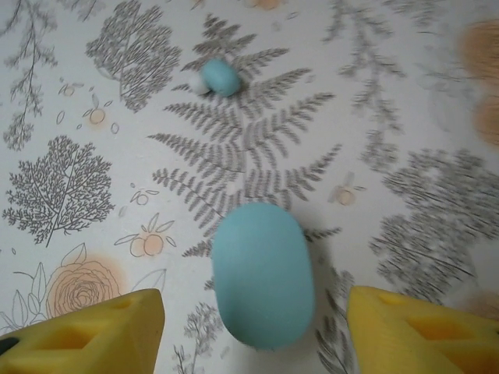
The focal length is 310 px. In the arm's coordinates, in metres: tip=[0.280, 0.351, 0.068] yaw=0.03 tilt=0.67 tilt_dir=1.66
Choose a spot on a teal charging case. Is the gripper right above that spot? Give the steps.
Teal charging case: pixel (261, 273)
Spot straight below the gripper: (258, 292)
Gap right in the image ~ 0.002 m
Gap up in the image ~ 0.008 m
Image right, in the arm's axes = (cos(yaw), sin(yaw)) = (cos(0.03), sin(0.03)) = (1.000, 0.030)
Image up, in the arm's axes = (-sin(yaw), cos(yaw)) = (-0.030, 1.000)
Move = gap right * image right + gap up * image up = 0.002 * (1.000, 0.030) + 0.008 * (-0.030, 1.000) = (0.002, 0.008) m
New position = tip + move = (0.280, 0.351) + (0.002, 0.008) = (0.282, 0.359) m
Length of the move = sqrt(0.002**2 + 0.008**2) = 0.008 m
Lined up (within 0.02 m)? 0.008 < 0.02, so yes
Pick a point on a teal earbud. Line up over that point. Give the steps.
Teal earbud: pixel (221, 78)
Spot straight below the gripper: (258, 292)
Gap right in the image ~ -0.017 m
Gap up in the image ~ 0.106 m
Image right, in the arm's axes = (cos(yaw), sin(yaw)) = (cos(0.03), sin(0.03)) = (1.000, 0.030)
Image up, in the arm's axes = (-sin(yaw), cos(yaw)) = (-0.030, 1.000)
Move = gap right * image right + gap up * image up = -0.017 * (1.000, 0.030) + 0.106 * (-0.030, 1.000) = (-0.020, 0.105) m
New position = tip + move = (0.280, 0.351) + (-0.020, 0.105) = (0.260, 0.456) m
Length of the move = sqrt((-0.020)**2 + 0.105**2) = 0.107 m
Lined up before the move (within 0.02 m)? 0.107 >= 0.02, so no
